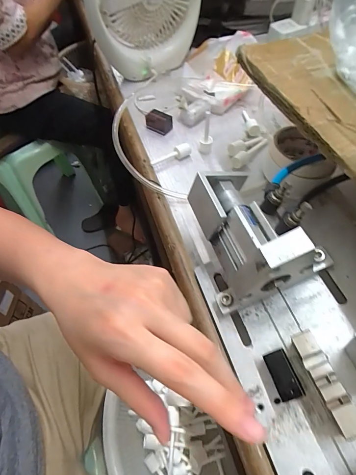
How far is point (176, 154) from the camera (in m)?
0.43
